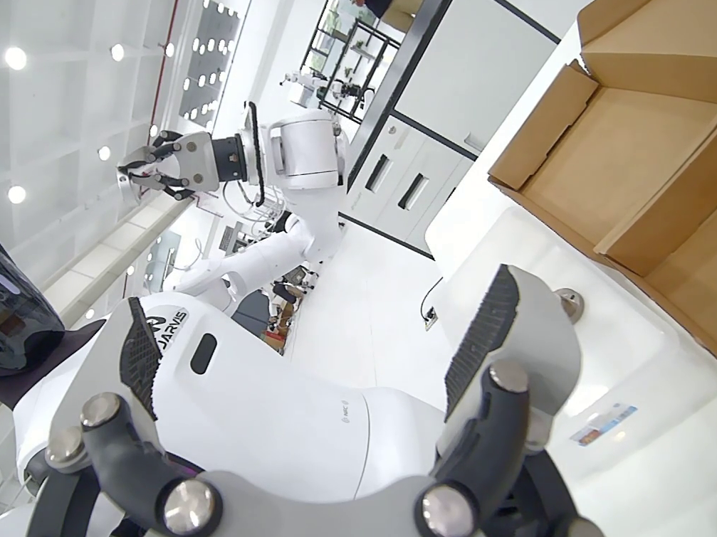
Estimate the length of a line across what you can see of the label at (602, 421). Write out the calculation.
Physical size ≈ 6.8 cm
Edge pixels: (574, 441), (627, 404)
Size in the image = √((627 - 574)² + (441 - 404)²) = 65 px
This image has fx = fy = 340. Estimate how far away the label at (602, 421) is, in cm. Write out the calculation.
Distance from the camera = focal length × physical size / size in the image = 340 × 6.8 / 65 = 35.6 cm
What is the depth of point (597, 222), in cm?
43.6
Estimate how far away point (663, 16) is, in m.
0.400
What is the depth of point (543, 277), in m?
0.491
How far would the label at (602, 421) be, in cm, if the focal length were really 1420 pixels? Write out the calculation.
Distance from the camera = focal length × physical size / size in the image = 1420 × 6.8 / 65 = 148.6 cm
